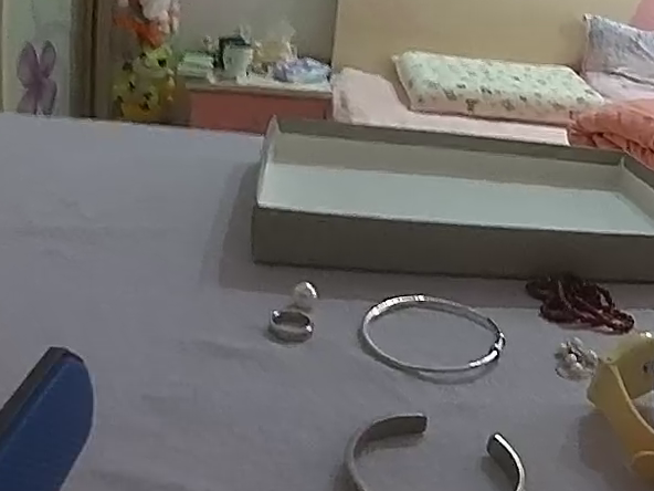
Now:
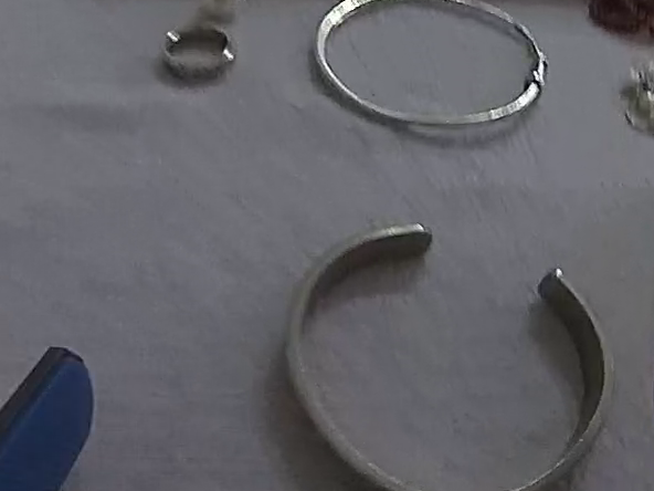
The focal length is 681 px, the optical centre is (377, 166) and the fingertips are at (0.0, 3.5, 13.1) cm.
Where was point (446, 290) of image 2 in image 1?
[434, 447]
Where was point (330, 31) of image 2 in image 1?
[371, 319]
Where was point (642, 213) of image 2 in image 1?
[559, 417]
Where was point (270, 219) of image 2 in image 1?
[334, 410]
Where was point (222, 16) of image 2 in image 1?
[305, 307]
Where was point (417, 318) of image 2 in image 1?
[417, 458]
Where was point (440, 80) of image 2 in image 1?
[438, 347]
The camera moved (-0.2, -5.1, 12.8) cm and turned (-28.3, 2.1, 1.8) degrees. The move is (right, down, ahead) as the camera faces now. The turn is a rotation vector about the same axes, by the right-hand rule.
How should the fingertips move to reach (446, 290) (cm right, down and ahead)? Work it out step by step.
In image 1: (434, 447)
Lens distortion: too large to triangulate
Depth ≈ 15.2 cm
Right of the camera = (x - centre x) * depth / focal length = (446 - 377) * 15.2 / 681 = 1.5 cm
Down from the camera = (y - centre y) * depth / focal length = (290 - 166) * 15.2 / 681 = 2.8 cm
From the fingertips = (right, down, depth) - fingertips = (1.5, 2.8, 15.2) - (0.0, 3.5, 13.1) = (1.5, -0.7, 2.1) cm
Would closing now pinch that exact spot? no
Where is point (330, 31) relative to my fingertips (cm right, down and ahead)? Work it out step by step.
In image 1: (371, 319)
Lens distortion: too large to triangulate
Depth ≈ 21.5 cm
Right of the camera = (x - centre x) * depth / focal length = (330 - 377) * 21.5 / 681 = -1.5 cm
Down from the camera = (y - centre y) * depth / focal length = (31 - 166) * 21.5 / 681 = -4.3 cm
From the fingertips = (right, down, depth) - fingertips = (-1.5, -4.3, 21.5) - (0.0, 3.5, 13.1) = (-1.5, -7.8, 8.4) cm
Would closing now pinch that exact spot? no
